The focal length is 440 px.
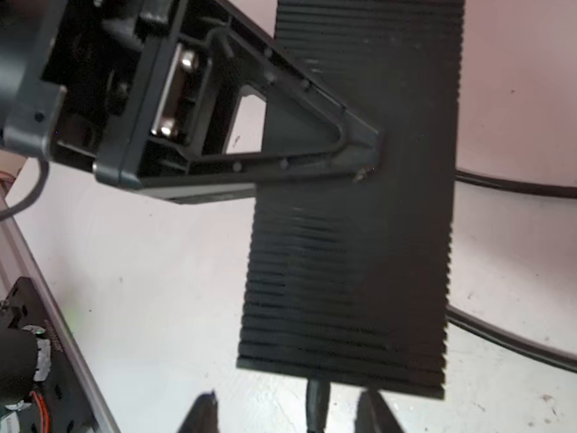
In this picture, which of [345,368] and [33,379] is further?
[33,379]

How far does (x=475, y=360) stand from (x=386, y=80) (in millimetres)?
164

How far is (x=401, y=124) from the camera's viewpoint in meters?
0.145

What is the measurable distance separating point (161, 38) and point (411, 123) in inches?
3.35

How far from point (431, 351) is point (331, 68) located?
0.302 feet

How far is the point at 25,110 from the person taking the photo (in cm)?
11.5

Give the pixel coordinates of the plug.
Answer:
(313, 411)

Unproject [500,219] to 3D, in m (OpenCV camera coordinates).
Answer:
(0.120, 0.000, 0.251)

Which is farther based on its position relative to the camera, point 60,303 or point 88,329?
point 60,303

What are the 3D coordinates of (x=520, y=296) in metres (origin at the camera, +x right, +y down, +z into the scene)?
(0.122, 0.038, 0.238)

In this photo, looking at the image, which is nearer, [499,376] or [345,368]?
[345,368]

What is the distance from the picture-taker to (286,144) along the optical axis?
0.483ft

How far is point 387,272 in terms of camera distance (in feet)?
0.468

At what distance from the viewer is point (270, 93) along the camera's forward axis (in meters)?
0.149

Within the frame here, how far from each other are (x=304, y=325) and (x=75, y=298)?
376 millimetres

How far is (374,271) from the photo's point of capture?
0.469 ft

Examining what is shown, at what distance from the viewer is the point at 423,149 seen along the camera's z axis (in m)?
0.144

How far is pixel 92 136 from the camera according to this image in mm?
132
